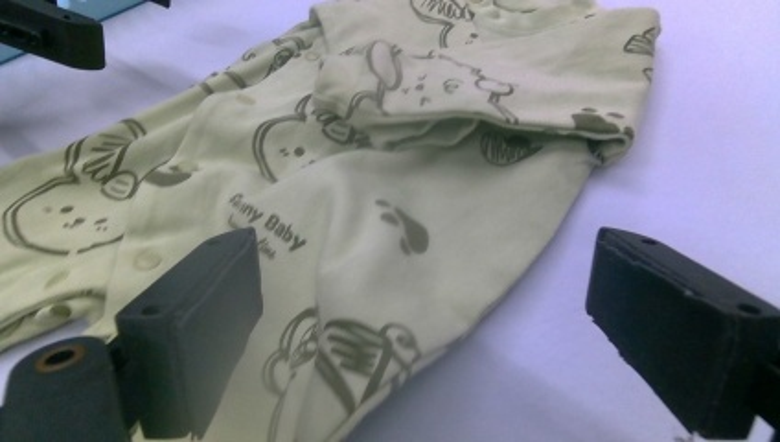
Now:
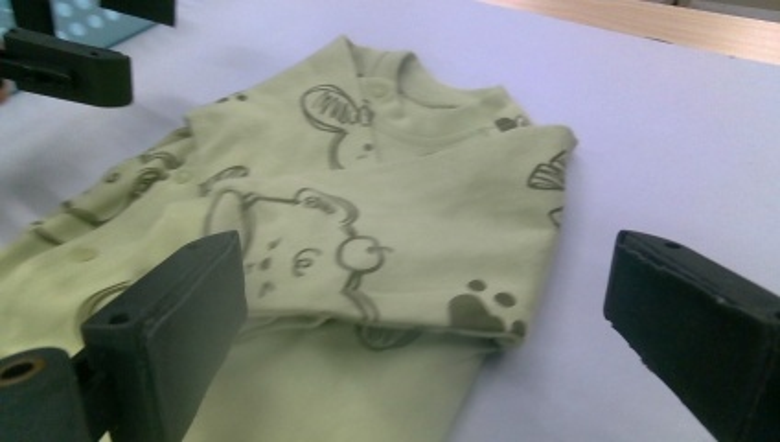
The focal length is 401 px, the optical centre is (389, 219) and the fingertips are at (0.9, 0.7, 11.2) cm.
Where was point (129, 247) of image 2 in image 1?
[280, 99]
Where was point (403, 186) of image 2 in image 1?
[513, 56]
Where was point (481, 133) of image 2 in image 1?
[573, 23]
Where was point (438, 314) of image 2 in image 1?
[565, 119]
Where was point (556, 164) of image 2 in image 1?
[648, 36]
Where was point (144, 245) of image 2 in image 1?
[292, 98]
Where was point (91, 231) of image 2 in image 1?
[244, 89]
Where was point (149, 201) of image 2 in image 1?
[289, 70]
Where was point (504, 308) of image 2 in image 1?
[616, 119]
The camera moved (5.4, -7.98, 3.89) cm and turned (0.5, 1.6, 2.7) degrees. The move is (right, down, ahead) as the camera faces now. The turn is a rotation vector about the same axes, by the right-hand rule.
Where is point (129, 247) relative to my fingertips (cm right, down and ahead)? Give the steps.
In image 1: (280, 99)
Lens distortion: small
Corrected for the turn = (280, 99) rotated by (-0.5, -1.6, -2.7) degrees = (263, 107)
Shift in y = 107 - 247 = -140 px
Pixels from centre = 107 - 219 = -112 px
Depth = (focal length · move down - pixels from centre · move ahead) / shift = (401 · (-7.98) - (-112) · 3.89) / (-140) = (-3199.98 - (-435.68)) / (-140) = -2764.3 / (-140) = 19.7 cm
Right of the camera = (x - centre x) · depth / focal length = (129 - 389) · 19.7 / 401 = -12.8 cm
Down from the camera = (y - centre y) · depth / focal length = (247 - 219) · 19.7 / 401 = 1.4 cm
Offset = (right, down, depth) - fingertips = (-12.8, 1.4, 19.7) - (0.9, 0.7, 11.2) = (-13.7, 0.7, 8.5) cm
Between the fingers? no
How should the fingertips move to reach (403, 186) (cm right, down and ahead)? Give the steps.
In image 1: (513, 56)
Lens distortion: small
Corrected for the turn = (513, 56) rotated by (-0.5, -1.6, -2.7) degrees = (493, 56)
Shift in y = 56 - 186 = -130 px
Pixels from centre = 56 - 219 = -163 px
Depth = (focal length · move down - pixels from centre · move ahead) / shift = (401 · (-7.98) - (-163) · 3.89) / (-130) = (-3199.98 - (-634.07)) / (-130) = -2565.91 / (-130) = 19.7 cm
Right of the camera = (x - centre x) · depth / focal length = (403 - 389) · 19.7 / 401 = 0.7 cm
Down from the camera = (y - centre y) · depth / focal length = (186 - 219) · 19.7 / 401 = -1.6 cm
Offset = (right, down, depth) - fingertips = (0.7, -1.6, 19.7) - (0.9, 0.7, 11.2) = (-0.2, -2.3, 8.5) cm
Between the fingers? no
